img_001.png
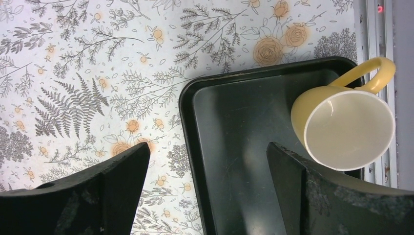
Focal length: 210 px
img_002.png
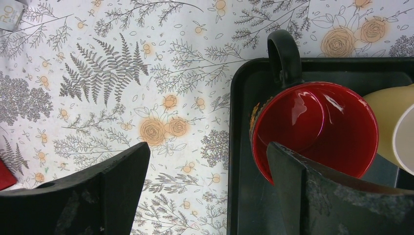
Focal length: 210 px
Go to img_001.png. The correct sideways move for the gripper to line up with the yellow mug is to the right.
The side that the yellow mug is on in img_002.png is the right.
